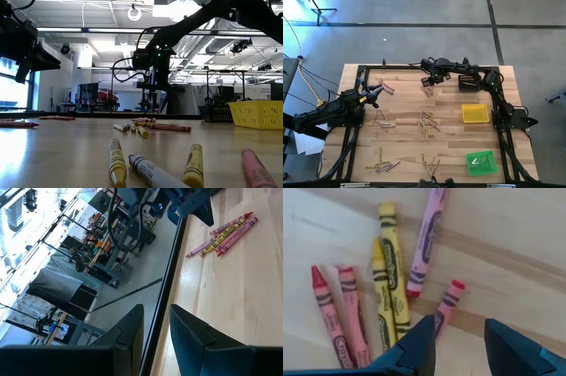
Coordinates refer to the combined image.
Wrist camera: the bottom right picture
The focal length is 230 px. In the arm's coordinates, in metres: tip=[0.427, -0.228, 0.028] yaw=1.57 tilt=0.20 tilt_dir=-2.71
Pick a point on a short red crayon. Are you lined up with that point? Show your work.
Short red crayon: pixel (446, 305)
Going straight down, the gripper lands at: (465, 308)
Offset right in the image ≈ -0.011 m
Offset up in the image ≈ 0.003 m
Image right, in the arm's axes = (cos(yaw), sin(yaw)) = (cos(1.57), sin(1.57)) = (0.001, 1.000)
Image up, in the arm's axes = (-sin(yaw), cos(yaw)) = (-1.000, 0.001)
Move = offset right * image right + offset up * image up = -0.011 * (0.001, 1.000) + 0.003 * (-1.000, 0.001) = (-0.003, -0.011) m
Target = tip + move = (0.427, -0.228) + (-0.003, -0.011) = (0.424, -0.239) m
Distance to move = sqrt((-0.003)^2 + (-0.011)^2) = 0.011 m
Lined up (within 0.02 m)? 0.011 < 0.02, so yes
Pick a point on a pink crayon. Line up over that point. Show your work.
Pink crayon: pixel (429, 227)
Going straight down, the gripper lands at: (465, 308)
Offset right in the image ≈ -0.021 m
Offset up in the image ≈ 0.047 m
Image right, in the arm's axes = (cos(yaw), sin(yaw)) = (cos(1.57), sin(1.57)) = (0.001, 1.000)
Image up, in the arm's axes = (-sin(yaw), cos(yaw)) = (-1.000, 0.001)
Move = offset right * image right + offset up * image up = -0.021 * (0.001, 1.000) + 0.047 * (-1.000, 0.001) = (-0.047, -0.021) m
Target = tip + move = (0.427, -0.228) + (-0.047, -0.021) = (0.380, -0.249) m
Distance to move = sqrt((-0.047)^2 + (-0.021)^2) = 0.051 m
Already lined up (within 0.02 m)? 0.051 >= 0.02, so no
